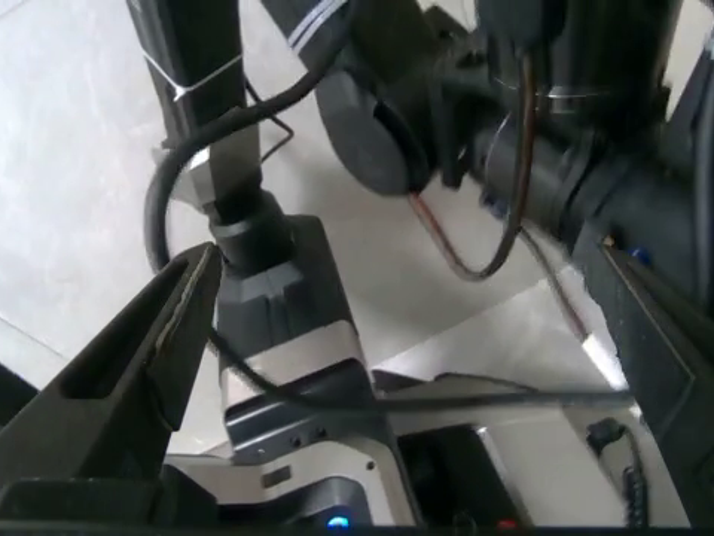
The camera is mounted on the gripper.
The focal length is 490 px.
How far is pixel column 574, row 477 from where the picture was taken?
Answer:
Pixel column 574, row 477 sits about 72.2 cm away.
40 cm — is pixel column 69, row 133 closer than that to the camera? Yes or no?
Answer:
no
How far does pixel column 574, row 477 sit from pixel column 330, row 319?
Answer:
Straight line: 44.7 cm.
What's the depth of pixel column 302, row 216 in this frame?
Answer:
I'd estimate 83.0 cm.
Which one is deeper in the image, pixel column 595, row 420 or pixel column 330, row 319?
Answer:
Farther: pixel column 595, row 420
How far is pixel column 548, row 505 from where the picture was taken?
Answer:
Maybe 72.7 cm.
how far pixel column 302, row 216 from pixel column 548, row 505
Answer:
They're about 59.8 cm apart.
